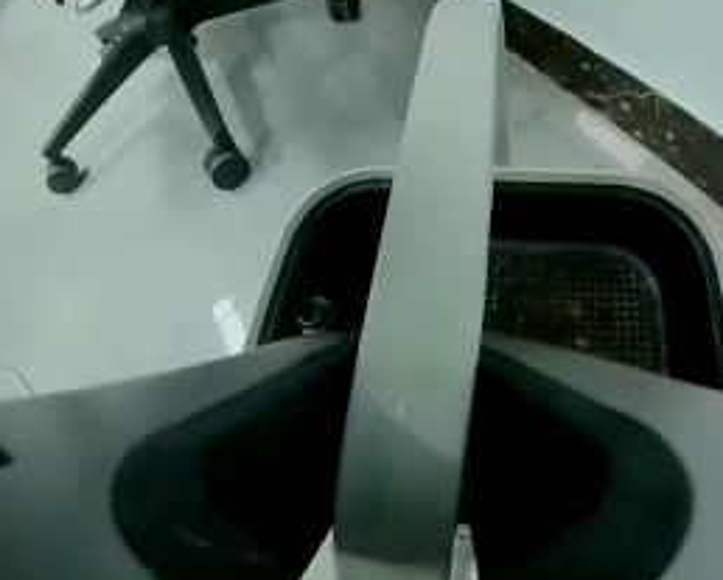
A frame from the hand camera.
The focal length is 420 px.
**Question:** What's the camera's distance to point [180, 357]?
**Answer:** 552 mm.

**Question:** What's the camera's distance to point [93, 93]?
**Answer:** 654 mm.

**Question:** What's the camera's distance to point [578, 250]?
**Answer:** 300 mm.

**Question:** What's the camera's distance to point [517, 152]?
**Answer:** 502 mm.

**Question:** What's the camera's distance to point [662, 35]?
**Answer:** 300 mm.

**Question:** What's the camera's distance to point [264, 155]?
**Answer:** 626 mm.

